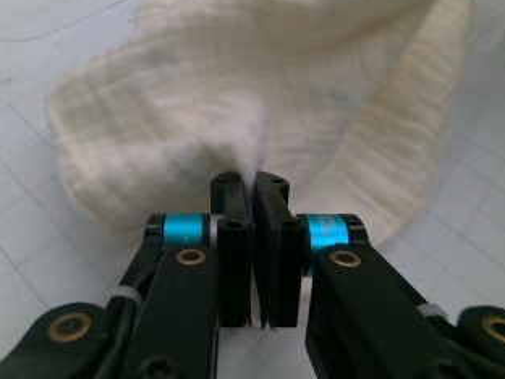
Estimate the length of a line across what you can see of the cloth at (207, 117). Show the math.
True span ≈ 16.8 cm
Opposite edges: (49, 117), (444, 117)
Span in pixels = 444 - 49 = 395 px
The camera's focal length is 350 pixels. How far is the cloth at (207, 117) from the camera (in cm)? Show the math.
Depth = focal length × true span / span in pixels = 350 × 16.8 / 395 = 14.9 cm
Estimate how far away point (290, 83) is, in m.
0.144
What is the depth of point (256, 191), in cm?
9.8
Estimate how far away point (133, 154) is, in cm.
11.9
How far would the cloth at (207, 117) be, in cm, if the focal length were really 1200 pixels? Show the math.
Depth = focal length × true span / span in pixels = 1200 × 16.8 / 395 = 51.0 cm
